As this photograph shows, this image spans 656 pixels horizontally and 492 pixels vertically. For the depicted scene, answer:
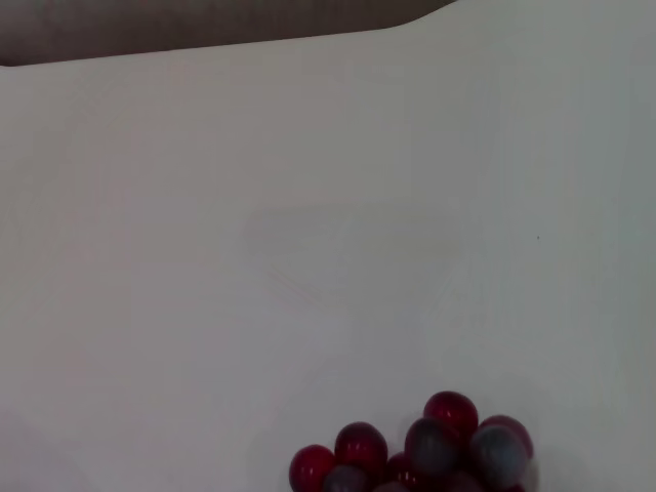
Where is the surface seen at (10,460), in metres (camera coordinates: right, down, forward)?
(-0.155, 0.102, 0.299)

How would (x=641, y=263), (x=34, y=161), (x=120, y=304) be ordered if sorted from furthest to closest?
1. (x=34, y=161)
2. (x=120, y=304)
3. (x=641, y=263)

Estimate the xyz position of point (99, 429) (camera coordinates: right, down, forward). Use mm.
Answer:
(-112, 87, 298)

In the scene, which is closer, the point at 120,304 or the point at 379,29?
the point at 120,304

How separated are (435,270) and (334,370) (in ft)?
0.23

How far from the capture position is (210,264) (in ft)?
1.10

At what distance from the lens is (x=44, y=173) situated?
41.1cm

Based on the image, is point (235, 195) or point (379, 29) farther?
point (379, 29)

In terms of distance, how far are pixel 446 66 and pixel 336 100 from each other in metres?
0.07

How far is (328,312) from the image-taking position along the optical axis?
303 millimetres

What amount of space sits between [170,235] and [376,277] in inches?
4.95

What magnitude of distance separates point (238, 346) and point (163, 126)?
17.3cm

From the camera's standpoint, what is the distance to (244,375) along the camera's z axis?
0.967 feet

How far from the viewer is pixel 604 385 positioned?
0.25 m

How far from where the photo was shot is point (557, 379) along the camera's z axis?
10.18 inches

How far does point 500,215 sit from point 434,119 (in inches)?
2.96

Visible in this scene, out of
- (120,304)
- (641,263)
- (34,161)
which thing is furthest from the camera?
(34,161)

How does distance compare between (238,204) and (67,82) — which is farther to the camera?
(67,82)

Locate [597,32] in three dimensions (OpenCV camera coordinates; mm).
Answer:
(148, -121, 353)

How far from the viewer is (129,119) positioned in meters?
0.41

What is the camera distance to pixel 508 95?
0.34 m

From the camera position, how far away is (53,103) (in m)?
0.45

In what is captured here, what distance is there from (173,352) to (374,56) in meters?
0.21
